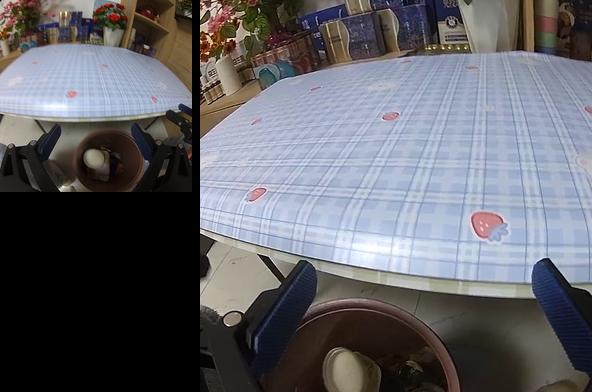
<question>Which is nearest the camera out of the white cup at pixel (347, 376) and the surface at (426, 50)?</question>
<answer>The white cup at pixel (347, 376).</answer>
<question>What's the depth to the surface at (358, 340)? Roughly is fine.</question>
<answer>39cm.</answer>
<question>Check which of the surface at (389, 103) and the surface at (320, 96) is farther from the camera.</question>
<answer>The surface at (320, 96).</answer>
